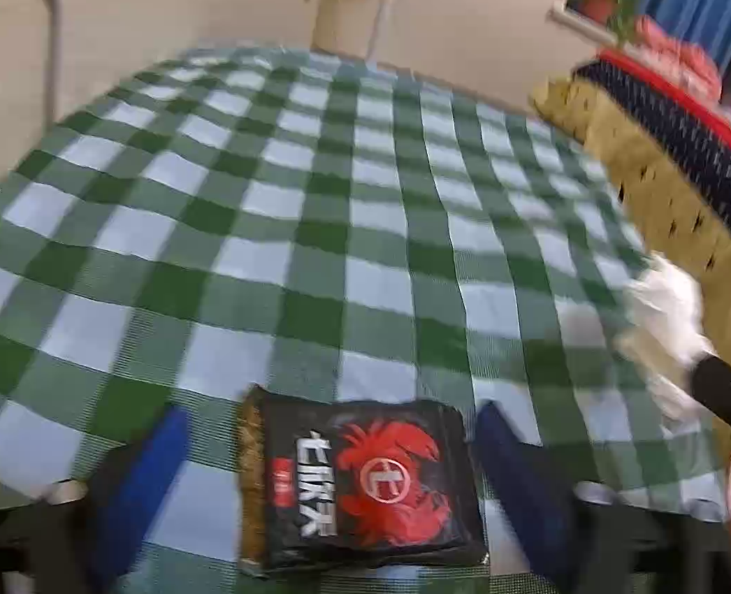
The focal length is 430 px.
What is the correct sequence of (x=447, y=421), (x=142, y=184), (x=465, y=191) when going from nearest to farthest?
(x=447, y=421) < (x=142, y=184) < (x=465, y=191)

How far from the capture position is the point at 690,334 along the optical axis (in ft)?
0.470

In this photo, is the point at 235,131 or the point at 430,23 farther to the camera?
the point at 430,23

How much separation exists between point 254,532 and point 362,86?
383 mm

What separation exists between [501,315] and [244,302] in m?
0.125

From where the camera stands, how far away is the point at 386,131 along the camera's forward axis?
1.105ft

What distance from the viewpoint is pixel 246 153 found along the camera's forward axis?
0.257 meters

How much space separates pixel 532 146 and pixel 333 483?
1.241 feet

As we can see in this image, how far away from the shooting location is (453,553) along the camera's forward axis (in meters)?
0.126

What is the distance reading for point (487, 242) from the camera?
9.72 inches

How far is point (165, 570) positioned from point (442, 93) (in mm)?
447

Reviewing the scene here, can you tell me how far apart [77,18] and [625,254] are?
1.442 ft

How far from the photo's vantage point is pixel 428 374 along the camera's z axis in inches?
6.97

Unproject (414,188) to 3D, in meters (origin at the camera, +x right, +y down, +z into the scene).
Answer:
(0.033, -0.072, 0.280)

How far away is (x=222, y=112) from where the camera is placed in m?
0.283

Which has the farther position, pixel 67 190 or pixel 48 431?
pixel 67 190

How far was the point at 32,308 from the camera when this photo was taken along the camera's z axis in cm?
13.8

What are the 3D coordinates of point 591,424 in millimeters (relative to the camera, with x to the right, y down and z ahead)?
(108, 60, 179)

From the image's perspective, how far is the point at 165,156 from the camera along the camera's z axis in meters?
0.226

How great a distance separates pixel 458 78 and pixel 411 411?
4.663 feet

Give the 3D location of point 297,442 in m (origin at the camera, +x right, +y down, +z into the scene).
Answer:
(-0.022, 0.049, 0.138)

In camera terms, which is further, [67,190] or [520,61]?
[520,61]

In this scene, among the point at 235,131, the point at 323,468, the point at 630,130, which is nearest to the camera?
the point at 323,468
